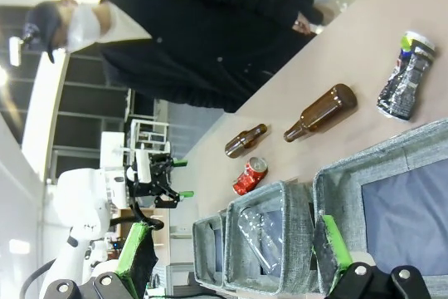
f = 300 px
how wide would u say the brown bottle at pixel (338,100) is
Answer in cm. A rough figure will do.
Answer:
4 cm
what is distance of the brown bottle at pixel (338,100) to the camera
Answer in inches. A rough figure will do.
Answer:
20 in
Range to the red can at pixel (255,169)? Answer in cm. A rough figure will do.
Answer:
79 cm
